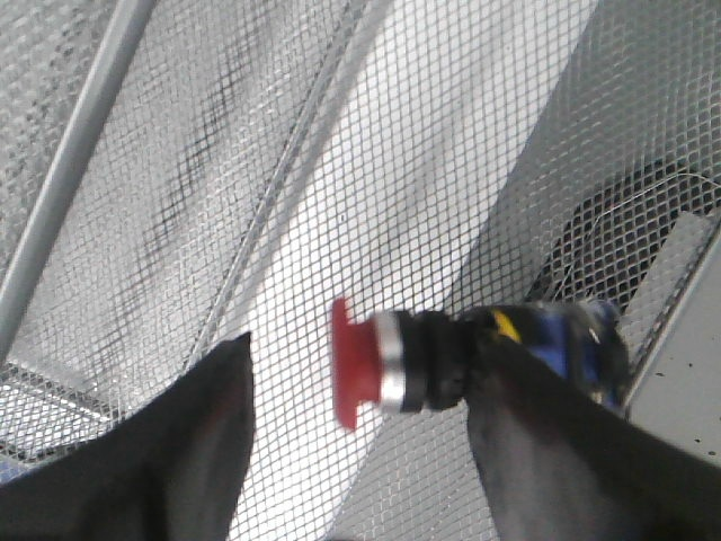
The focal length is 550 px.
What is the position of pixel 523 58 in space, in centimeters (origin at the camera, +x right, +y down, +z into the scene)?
(7.3, -8.5, 25.2)

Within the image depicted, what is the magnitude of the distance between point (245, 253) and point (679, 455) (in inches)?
8.90

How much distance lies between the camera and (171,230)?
0.264 m

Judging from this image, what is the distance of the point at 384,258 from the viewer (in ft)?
0.880

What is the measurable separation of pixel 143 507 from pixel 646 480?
0.195ft

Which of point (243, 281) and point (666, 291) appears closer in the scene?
point (666, 291)

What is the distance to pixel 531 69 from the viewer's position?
252 millimetres

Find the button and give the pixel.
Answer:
(428, 361)

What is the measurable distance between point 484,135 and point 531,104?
0.025 metres

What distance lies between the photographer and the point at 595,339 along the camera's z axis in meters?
0.157

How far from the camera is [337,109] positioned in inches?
10.26

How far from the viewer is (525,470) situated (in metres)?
0.089

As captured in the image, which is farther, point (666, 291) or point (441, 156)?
point (441, 156)

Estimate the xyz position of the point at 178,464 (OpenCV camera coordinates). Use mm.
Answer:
(-24, 29, 74)

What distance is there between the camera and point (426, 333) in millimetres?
131

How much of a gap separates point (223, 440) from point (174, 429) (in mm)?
14

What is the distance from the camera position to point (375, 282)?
0.270 m

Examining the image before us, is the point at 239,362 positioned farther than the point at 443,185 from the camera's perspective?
No
